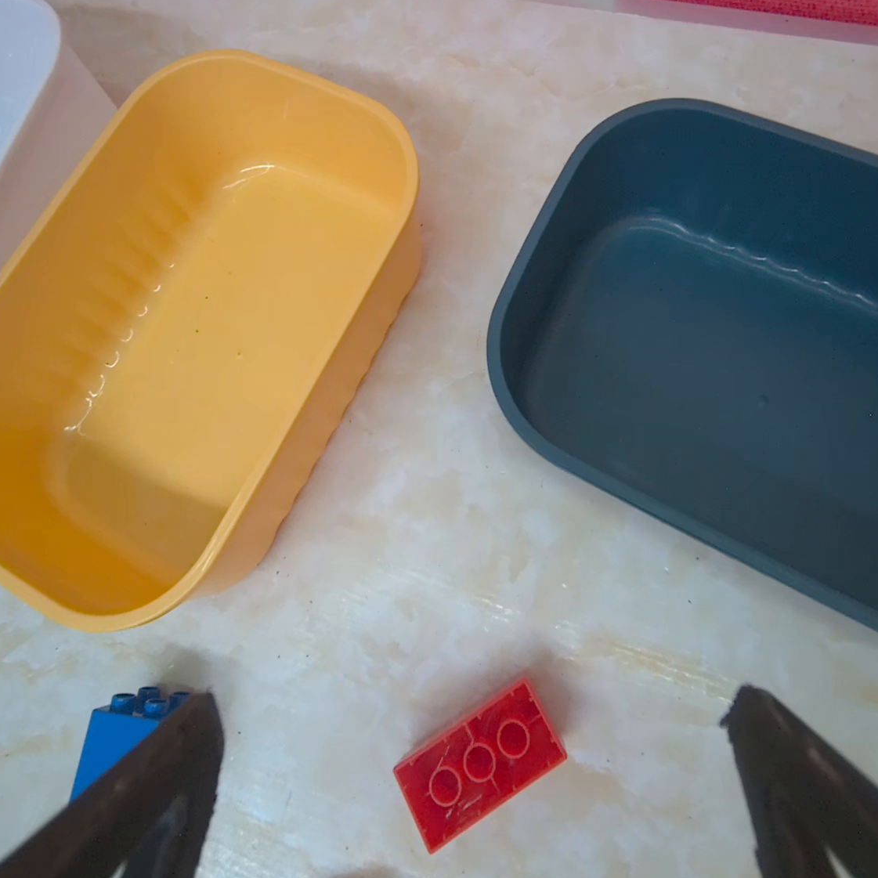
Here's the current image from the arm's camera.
For the red brick located at (481, 765) to reach the dark blue tub located at (857, 395), which vertical direction in the image does it need to move? -> up
The red brick located at (481, 765) doesn't move. Which way, right or left, does the dark blue tub located at (857, 395) need to travel in the image to reach it? -> left
If the gripper moves 80 mm straight forward, do its fingertips overshoot the position level with the dark blue tub located at (857, 395)? Reply YES or NO. -> NO
